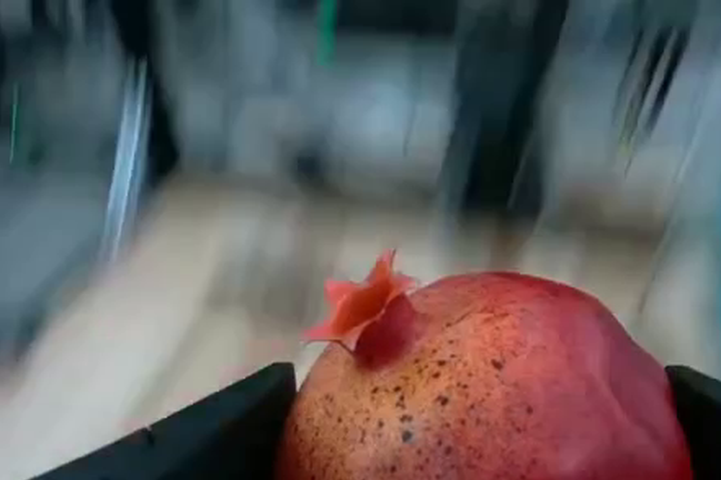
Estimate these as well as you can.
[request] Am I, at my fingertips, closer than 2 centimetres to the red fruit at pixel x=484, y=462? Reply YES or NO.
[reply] NO
